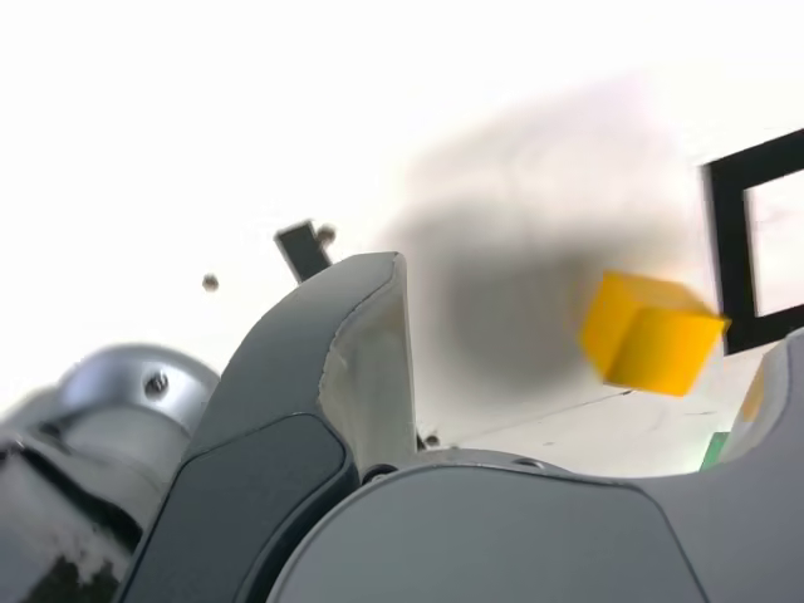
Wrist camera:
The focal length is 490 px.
Operator: Does the yellow cube fit in 3 cm of space side to side?
Robot: no
